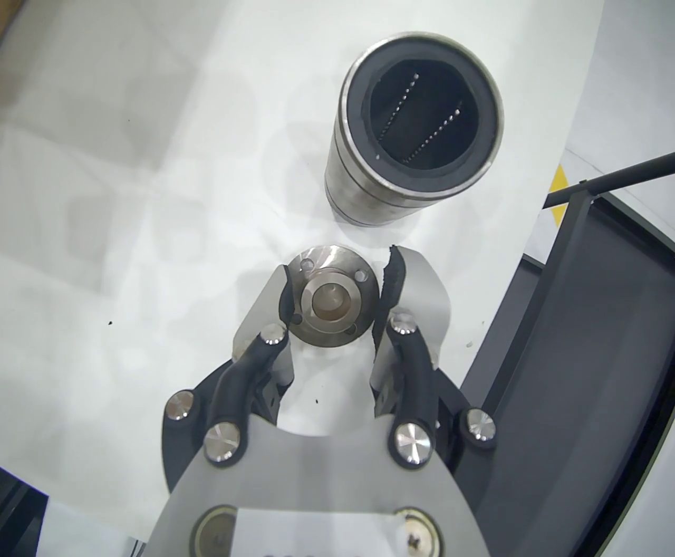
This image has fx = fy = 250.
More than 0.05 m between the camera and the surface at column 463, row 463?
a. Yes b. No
a

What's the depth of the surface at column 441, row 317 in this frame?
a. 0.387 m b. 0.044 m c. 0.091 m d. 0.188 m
c

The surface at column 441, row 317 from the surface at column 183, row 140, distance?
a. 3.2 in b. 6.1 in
b

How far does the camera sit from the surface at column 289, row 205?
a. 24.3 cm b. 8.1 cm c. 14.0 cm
c

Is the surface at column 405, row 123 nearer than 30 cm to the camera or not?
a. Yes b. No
a

